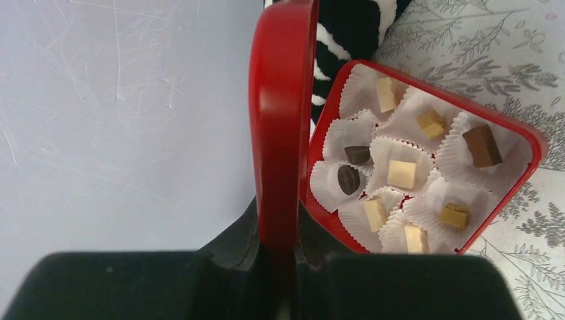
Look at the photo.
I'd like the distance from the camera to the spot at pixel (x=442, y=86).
27.9 centimeters
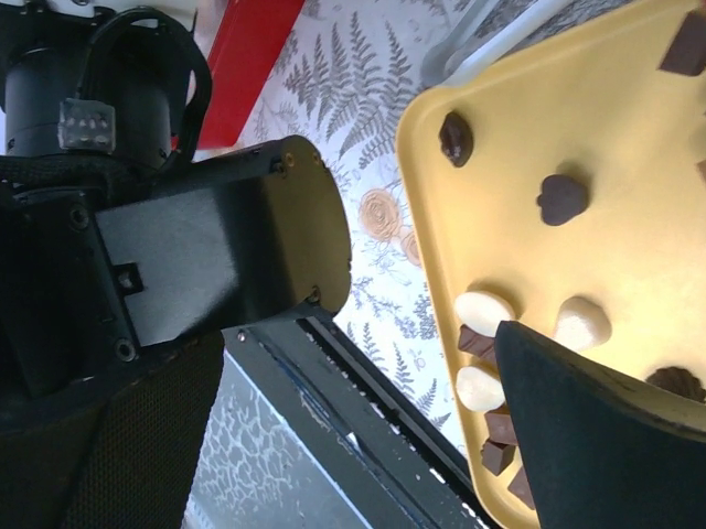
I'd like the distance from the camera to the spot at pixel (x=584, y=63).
23.8 centimeters
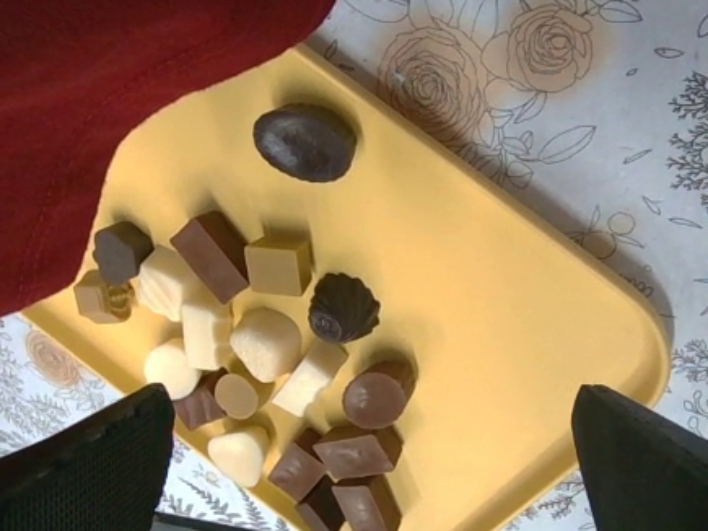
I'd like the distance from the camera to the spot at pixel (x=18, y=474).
9.3 centimeters
